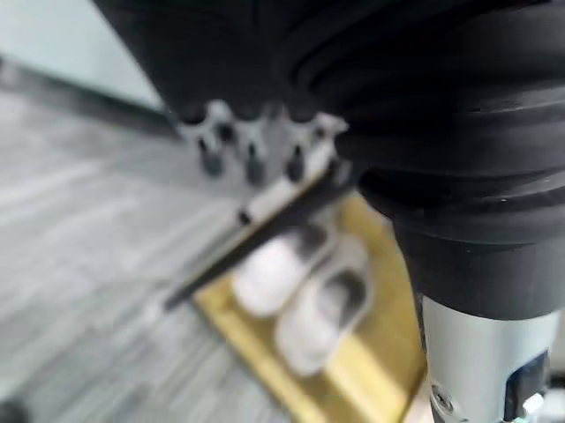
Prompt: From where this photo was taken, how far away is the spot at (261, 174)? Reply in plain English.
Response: The spot at (261, 174) sits 175 mm from the camera.

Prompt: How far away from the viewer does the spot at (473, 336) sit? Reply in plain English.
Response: In this image, the depth of the spot at (473, 336) is roughly 107 mm.

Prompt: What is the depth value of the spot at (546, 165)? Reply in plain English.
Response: The depth at the spot at (546, 165) is 68 mm.

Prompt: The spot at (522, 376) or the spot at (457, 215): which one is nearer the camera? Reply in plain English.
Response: Of the two, the spot at (522, 376) and the spot at (457, 215), the one nearest the camera is the spot at (457, 215).

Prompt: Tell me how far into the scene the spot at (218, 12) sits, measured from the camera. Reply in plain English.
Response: The distance between the camera and the spot at (218, 12) comes out to 70 mm.

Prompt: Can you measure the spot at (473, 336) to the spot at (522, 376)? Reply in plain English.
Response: The actual distance between the spot at (473, 336) and the spot at (522, 376) is close to 36 mm.

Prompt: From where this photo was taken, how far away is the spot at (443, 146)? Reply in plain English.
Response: Along the camera's viewing axis, the spot at (443, 146) is 64 mm out.

